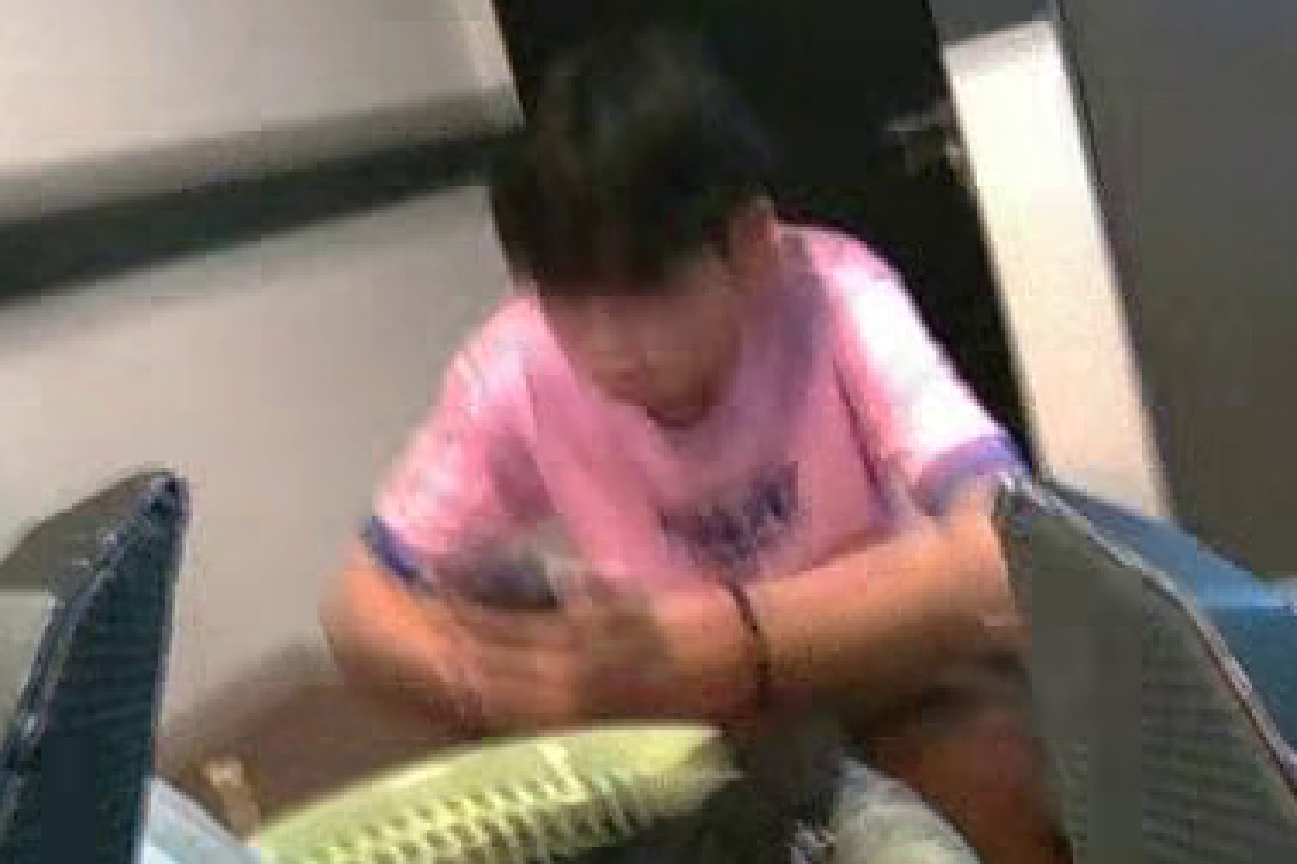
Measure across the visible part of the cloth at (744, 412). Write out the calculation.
True size ~ 40.4 cm
Endpoints: (375, 509), (944, 361)
Size in pixels = sqrt((944 - 375)**2 + (509 - 361)**2) = 588 px
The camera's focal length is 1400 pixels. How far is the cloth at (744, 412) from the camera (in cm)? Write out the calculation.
Depth = focal length * true size / size in pixels = 1400 * 40.4 / 588 = 96.2 cm
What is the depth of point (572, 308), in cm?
83.8
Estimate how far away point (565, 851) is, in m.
0.55
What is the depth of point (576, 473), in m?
0.97
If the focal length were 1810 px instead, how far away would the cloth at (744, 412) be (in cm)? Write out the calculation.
Depth = focal length * true size / size in pixels = 1810 * 40.4 / 588 = 124.4 cm
